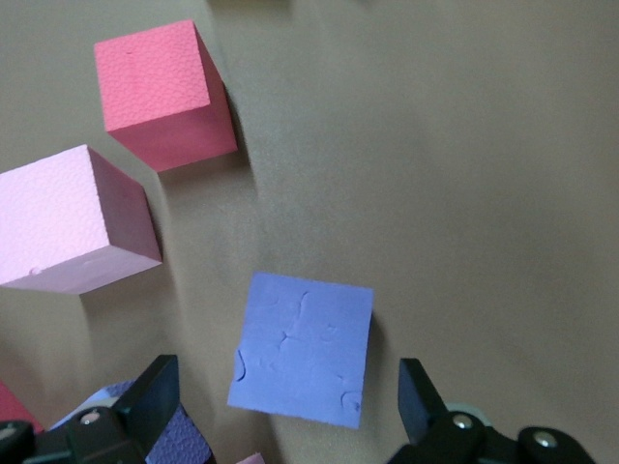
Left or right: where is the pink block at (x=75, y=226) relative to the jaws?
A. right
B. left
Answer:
B
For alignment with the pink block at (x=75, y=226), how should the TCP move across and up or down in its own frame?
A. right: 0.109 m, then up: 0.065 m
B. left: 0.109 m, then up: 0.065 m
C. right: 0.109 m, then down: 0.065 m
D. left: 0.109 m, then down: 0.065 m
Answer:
B
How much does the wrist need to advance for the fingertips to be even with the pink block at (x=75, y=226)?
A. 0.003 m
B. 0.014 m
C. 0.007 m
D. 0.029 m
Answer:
D
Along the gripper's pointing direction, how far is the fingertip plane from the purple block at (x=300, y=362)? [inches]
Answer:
0.3 in
